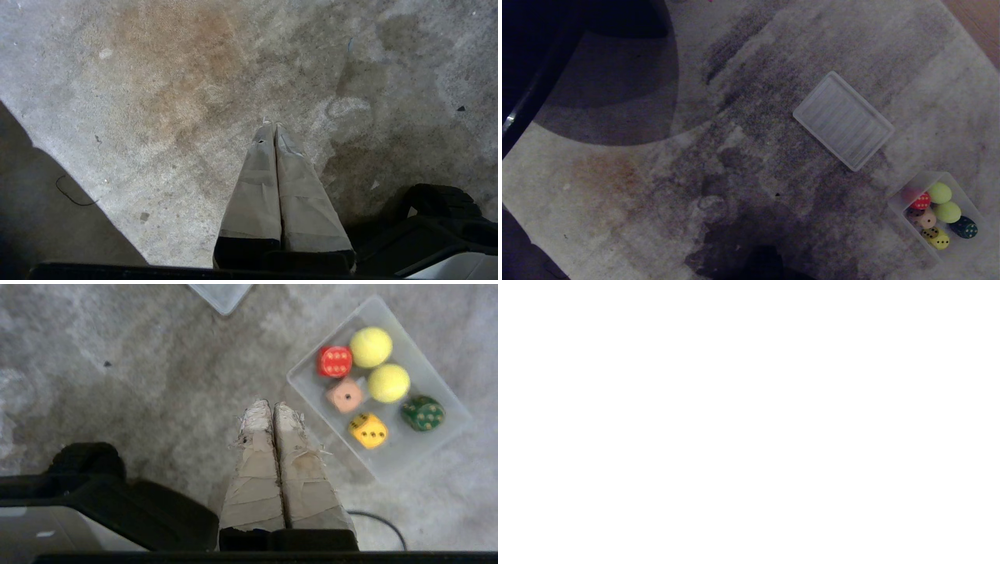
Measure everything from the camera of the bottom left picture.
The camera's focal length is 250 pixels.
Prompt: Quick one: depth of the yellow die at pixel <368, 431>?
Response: Approximately 42.6 centimetres.

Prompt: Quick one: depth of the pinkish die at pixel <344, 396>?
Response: Approximately 41.4 centimetres.

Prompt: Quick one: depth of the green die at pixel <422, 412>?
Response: Approximately 41.6 centimetres.

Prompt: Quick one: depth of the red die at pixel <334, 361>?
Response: Approximately 40.1 centimetres.

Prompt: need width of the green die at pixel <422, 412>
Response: The green die at pixel <422, 412>: about 6.4 centimetres.

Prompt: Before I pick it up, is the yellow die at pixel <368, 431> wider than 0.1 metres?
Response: No.

